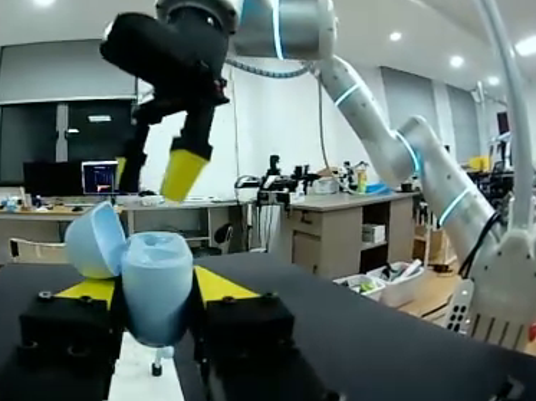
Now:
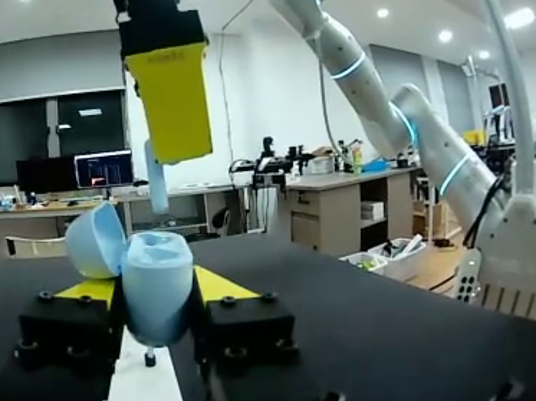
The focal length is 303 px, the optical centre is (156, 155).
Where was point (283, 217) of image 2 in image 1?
[285, 236]
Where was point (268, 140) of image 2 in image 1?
[274, 157]
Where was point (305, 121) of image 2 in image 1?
[312, 140]
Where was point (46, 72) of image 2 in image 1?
[59, 76]
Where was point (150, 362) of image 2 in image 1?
[156, 372]
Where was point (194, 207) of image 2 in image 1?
[197, 221]
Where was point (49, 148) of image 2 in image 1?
[57, 152]
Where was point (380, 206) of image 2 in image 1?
[381, 229]
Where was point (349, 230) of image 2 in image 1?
[350, 252]
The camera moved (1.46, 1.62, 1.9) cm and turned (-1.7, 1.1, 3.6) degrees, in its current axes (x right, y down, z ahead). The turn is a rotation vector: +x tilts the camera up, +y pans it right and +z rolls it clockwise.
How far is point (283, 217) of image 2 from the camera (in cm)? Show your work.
In image 1: (285, 236)
Lens distortion: too large to triangulate
Estimated depth ≈ 207.1 cm
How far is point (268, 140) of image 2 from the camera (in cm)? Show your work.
In image 1: (274, 157)
Lens distortion: too large to triangulate
Estimated depth ≈ 233.3 cm
